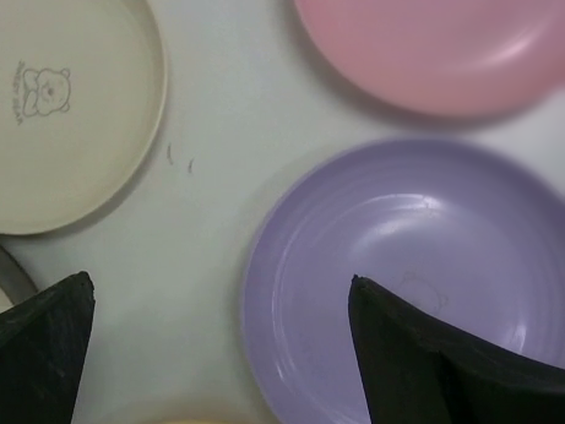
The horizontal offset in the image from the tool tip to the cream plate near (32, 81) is 14 cm left.
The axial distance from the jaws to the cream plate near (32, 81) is 21 cm.
